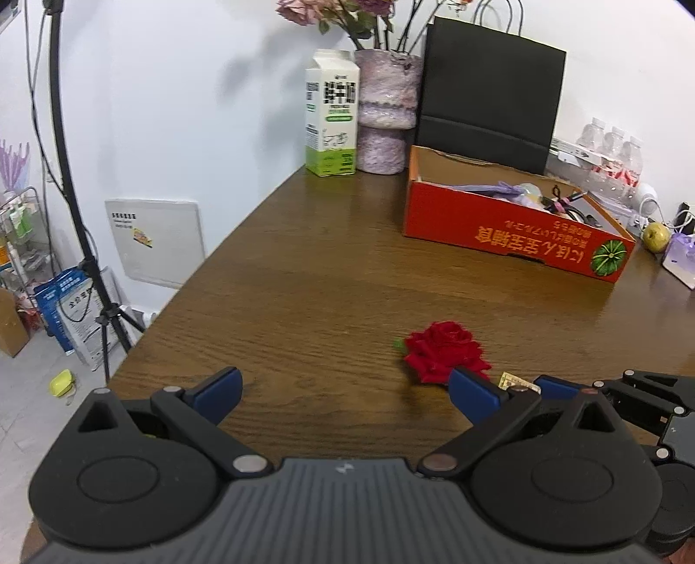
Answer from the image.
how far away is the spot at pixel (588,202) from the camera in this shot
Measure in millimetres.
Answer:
427 mm from the camera.
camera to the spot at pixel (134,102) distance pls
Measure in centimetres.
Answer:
The camera is 65.2 cm from the spot at pixel (134,102).
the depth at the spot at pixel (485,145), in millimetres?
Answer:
Somewhere near 506 mm.
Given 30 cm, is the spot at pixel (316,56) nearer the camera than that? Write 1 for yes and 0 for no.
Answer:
0
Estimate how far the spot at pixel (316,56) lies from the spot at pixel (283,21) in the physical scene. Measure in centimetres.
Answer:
Estimated: 21.8 cm.
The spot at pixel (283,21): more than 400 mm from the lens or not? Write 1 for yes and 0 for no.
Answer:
1
